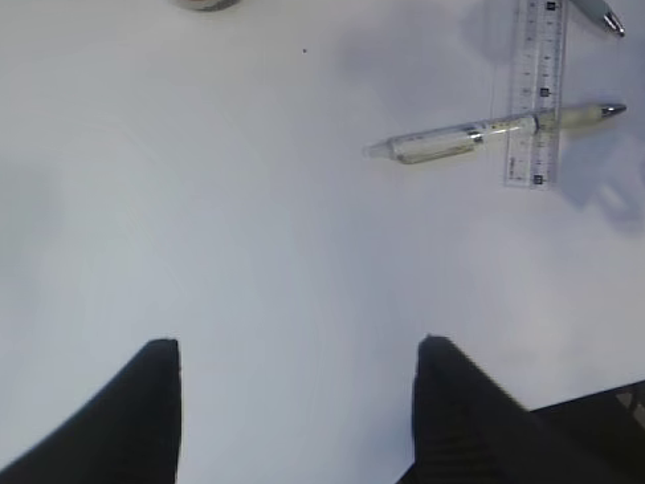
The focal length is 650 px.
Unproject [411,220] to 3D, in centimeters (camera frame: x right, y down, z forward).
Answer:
(5.1, -1.2, 37.7)

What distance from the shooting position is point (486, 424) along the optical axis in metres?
0.09

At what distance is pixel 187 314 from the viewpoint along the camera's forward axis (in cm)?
36.6

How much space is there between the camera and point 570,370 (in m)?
0.38

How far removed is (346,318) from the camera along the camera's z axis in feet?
1.22

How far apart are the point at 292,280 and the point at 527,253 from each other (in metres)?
0.14

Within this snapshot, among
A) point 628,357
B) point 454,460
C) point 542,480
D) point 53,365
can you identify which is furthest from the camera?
point 628,357

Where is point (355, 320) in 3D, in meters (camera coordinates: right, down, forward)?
(0.019, 0.044, 0.373)

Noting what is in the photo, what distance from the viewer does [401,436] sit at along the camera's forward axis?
374mm

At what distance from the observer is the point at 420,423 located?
11.8cm

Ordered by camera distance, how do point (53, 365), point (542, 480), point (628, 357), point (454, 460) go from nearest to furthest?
point (542, 480) < point (454, 460) < point (53, 365) < point (628, 357)

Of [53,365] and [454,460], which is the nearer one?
[454,460]

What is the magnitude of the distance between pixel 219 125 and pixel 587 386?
0.839 feet

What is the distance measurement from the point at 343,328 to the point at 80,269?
152mm

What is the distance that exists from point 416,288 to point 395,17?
0.16m

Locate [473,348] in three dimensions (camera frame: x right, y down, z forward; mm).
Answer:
(85, 60, 378)

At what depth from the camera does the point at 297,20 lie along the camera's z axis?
0.37 m

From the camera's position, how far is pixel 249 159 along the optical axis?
1.214 feet

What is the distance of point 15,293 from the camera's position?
0.36m

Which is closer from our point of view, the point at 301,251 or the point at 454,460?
the point at 454,460

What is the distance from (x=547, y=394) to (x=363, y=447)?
10.8cm

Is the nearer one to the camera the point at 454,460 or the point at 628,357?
the point at 454,460

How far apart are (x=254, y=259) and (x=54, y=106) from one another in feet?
0.47
